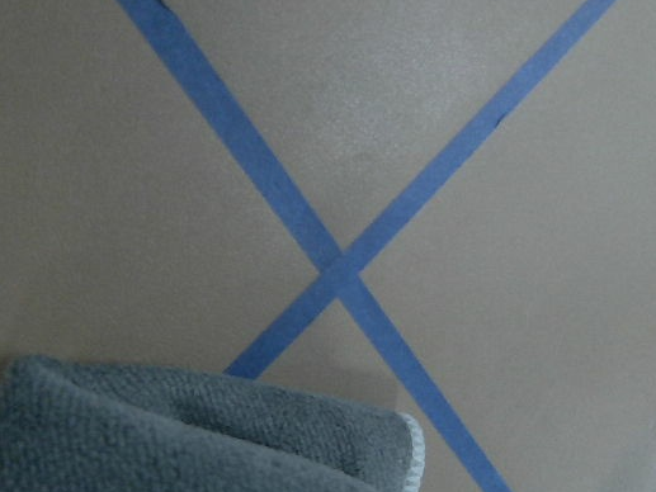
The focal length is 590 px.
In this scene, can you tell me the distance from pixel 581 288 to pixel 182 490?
0.615 ft

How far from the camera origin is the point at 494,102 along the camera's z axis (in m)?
0.21

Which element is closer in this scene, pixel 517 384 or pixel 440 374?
pixel 440 374

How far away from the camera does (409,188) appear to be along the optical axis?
19.8cm

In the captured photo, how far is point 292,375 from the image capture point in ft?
0.61

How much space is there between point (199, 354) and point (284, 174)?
57 millimetres

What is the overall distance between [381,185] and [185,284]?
0.07 meters

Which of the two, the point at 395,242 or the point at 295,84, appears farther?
the point at 395,242

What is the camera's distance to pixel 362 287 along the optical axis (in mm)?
194

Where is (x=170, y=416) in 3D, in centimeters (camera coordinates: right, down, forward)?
(-4.2, 4.5, 15.8)

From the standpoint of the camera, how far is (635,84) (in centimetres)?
25.2

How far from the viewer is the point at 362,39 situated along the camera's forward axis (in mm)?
180

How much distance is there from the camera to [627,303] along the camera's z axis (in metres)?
0.27

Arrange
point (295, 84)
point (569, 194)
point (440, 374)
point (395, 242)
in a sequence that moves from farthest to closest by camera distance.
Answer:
point (569, 194) → point (440, 374) → point (395, 242) → point (295, 84)

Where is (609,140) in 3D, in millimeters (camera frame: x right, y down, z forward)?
(120, -45, 248)

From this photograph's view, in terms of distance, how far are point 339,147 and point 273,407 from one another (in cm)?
8.0

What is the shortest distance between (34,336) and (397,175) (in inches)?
4.55

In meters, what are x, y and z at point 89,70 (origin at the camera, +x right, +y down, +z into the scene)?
(-0.057, -0.042, 0.143)

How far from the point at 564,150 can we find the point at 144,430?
18.6 cm

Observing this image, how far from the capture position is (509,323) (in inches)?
9.19

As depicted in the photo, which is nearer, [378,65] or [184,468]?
[184,468]

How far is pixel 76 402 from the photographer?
14.3 centimetres

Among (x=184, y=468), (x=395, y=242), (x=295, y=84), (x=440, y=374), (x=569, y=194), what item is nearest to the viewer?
(x=184, y=468)
